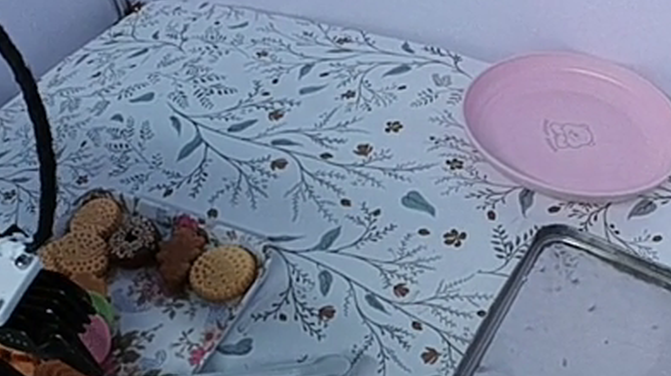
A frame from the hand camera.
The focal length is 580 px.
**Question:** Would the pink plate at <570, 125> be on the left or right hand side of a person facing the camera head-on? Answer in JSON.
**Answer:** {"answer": "left"}

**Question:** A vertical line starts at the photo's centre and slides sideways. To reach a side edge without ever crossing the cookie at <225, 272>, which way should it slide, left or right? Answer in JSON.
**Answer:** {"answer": "right"}

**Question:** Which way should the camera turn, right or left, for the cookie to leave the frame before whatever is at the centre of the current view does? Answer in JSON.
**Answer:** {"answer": "right"}

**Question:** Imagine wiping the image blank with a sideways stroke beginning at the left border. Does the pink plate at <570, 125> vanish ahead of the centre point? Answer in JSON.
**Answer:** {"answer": "no"}

